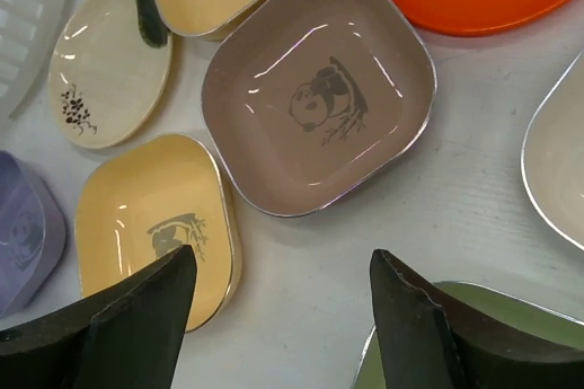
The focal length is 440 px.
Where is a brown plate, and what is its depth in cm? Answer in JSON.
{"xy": [318, 91], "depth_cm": 31.1}
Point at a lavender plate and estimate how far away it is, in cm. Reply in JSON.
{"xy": [8, 220], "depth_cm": 44.7}
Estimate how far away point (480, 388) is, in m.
0.064
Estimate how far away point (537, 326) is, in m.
0.216
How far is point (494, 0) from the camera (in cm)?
25.9
